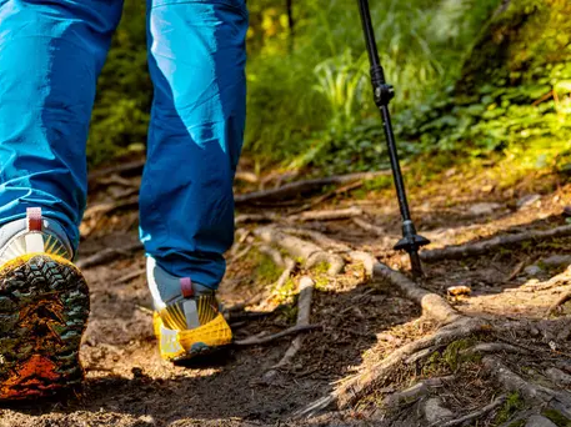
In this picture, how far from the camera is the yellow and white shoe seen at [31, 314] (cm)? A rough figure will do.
103cm.

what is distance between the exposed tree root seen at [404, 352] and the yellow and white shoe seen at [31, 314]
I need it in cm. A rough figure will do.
Approximately 45cm.

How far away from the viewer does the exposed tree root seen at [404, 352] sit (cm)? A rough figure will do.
Roughly 109cm from the viewpoint.

